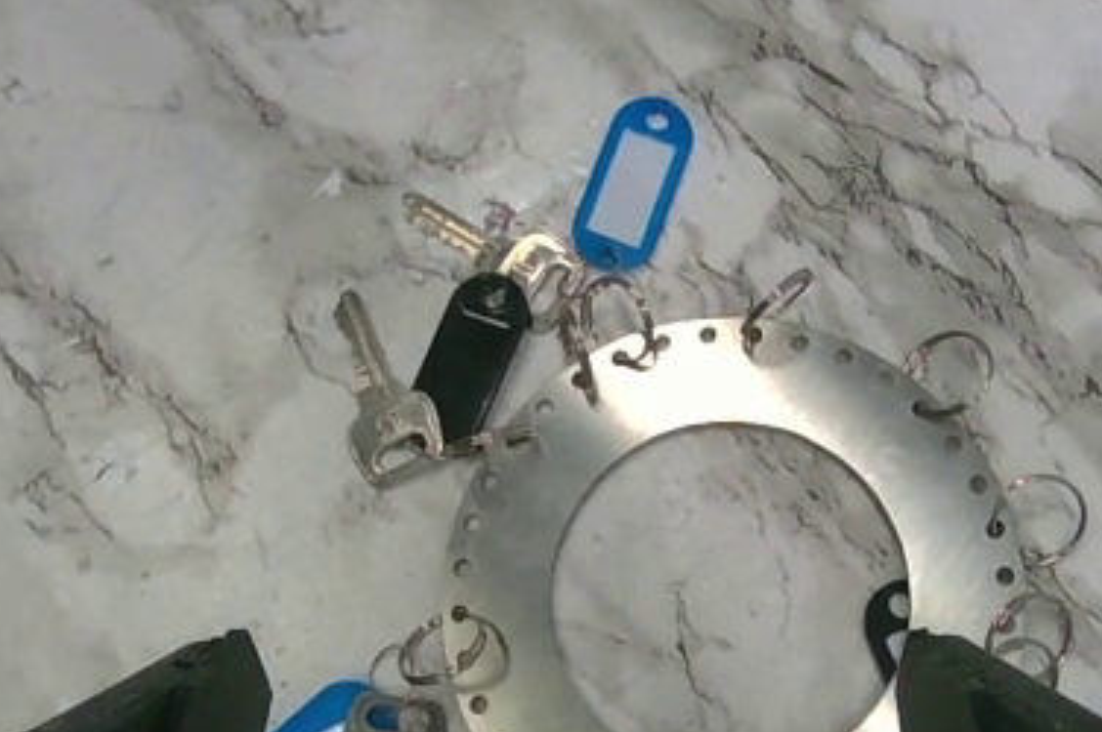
Question: Give me the range from the camera to the blue-tagged key @ <646, 153>.
Answer: Estimated at 299mm.

Question: How long is it, the blue-tagged key @ <646, 153>?
Answer: Around 48mm, longest side.

Question: Does the blue-tagged key @ <646, 153> measure less than 38mm from side to side?
Answer: yes

